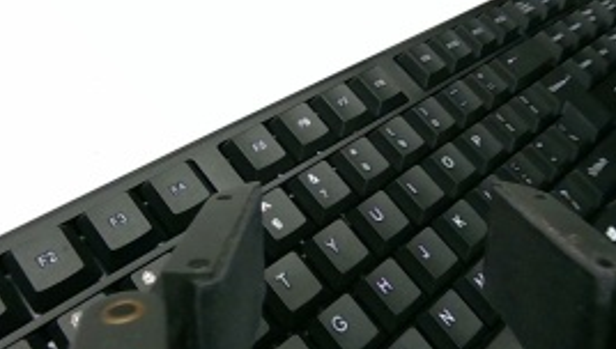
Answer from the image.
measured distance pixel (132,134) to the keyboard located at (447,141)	115 millimetres.
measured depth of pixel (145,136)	181 millimetres.
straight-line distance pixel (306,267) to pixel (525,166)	98 millimetres.
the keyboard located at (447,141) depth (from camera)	189 millimetres.
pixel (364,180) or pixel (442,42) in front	Pixel (364,180).
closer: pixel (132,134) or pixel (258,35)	Pixel (132,134).
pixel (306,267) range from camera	143 millimetres.
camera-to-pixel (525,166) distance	186 millimetres.
